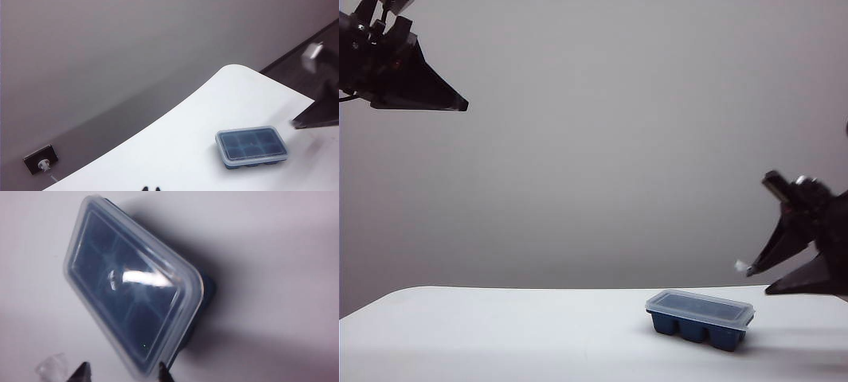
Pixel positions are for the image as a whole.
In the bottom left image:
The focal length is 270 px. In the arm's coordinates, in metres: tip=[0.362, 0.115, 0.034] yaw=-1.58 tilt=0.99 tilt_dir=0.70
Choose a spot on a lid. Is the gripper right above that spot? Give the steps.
Lid: pixel (134, 284)
Going straight down, the gripper lands at: (241, 341)
Error right in the image: about -0.048 m
Error up in the image: about 0.032 m
Image right, in the arm's axes = (cos(yaw), sin(yaw)) = (cos(-1.58), sin(-1.58)) = (-0.009, -1.000)
Image up, in the arm's axes = (-sin(yaw), cos(yaw)) = (1.000, -0.009)
Move = error right * image right + error up * image up = -0.048 * (-0.009, -1.000) + 0.032 * (1.000, -0.009) = (0.032, 0.048) m
Target = tip + move = (0.362, 0.115) + (0.032, 0.048) = (0.394, 0.163) m
Length of the move = sqrt(0.032^2 + 0.048^2) = 0.058 m
Lined up (within 0.02 m)? 0.058 >= 0.02, so no
